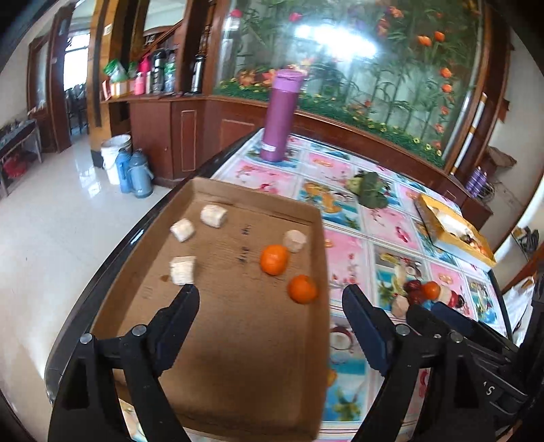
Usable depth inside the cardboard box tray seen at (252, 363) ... 2.9 centimetres
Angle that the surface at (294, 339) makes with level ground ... 1 deg
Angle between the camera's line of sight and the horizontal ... 40 deg
